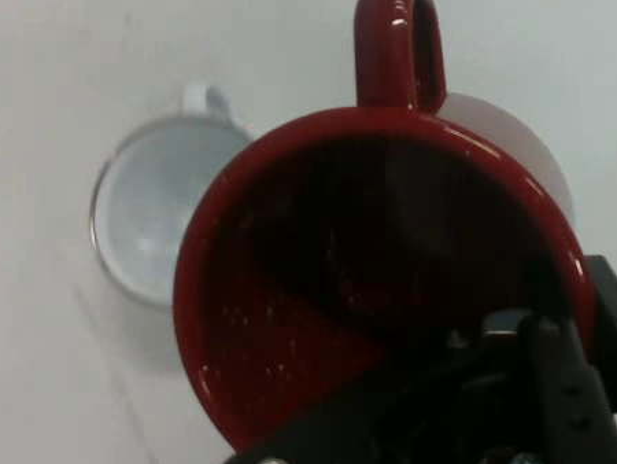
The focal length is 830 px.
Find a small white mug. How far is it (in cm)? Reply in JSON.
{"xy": [148, 207], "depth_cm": 39.5}
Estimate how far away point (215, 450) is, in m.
0.413
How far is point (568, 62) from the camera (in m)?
0.416
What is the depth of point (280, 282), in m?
0.211
